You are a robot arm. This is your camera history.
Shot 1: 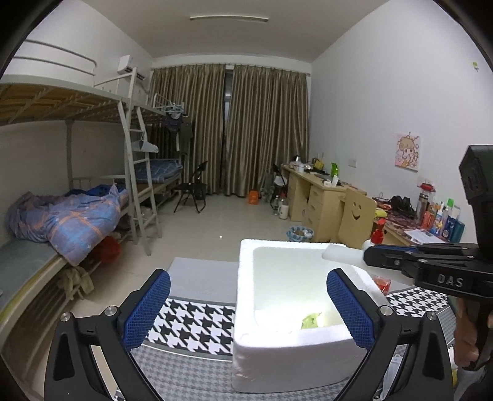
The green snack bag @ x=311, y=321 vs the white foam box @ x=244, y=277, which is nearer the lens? white foam box
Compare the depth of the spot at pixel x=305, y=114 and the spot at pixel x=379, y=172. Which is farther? spot at pixel x=305, y=114
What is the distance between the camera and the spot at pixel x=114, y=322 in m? 0.06
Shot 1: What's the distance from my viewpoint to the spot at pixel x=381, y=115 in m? 1.42
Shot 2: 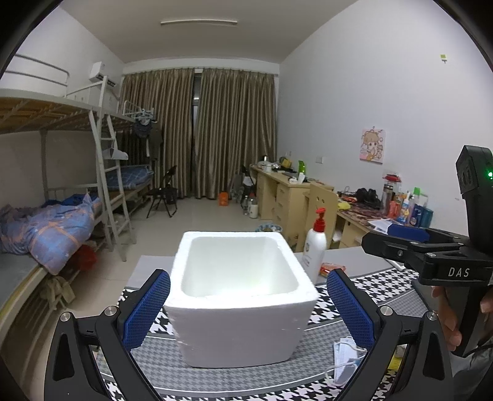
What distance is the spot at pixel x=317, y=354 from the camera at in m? 0.25
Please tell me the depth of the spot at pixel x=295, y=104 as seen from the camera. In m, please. 2.78
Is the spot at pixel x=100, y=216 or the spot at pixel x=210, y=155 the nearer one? spot at pixel x=100, y=216
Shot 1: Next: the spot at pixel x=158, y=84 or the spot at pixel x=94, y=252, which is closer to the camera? spot at pixel x=94, y=252
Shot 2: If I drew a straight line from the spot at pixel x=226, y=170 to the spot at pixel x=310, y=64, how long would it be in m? 2.53
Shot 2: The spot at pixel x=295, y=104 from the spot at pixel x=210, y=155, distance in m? 1.86
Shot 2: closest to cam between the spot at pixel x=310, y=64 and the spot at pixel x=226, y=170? spot at pixel x=310, y=64
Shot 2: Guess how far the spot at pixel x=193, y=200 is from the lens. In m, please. 3.62
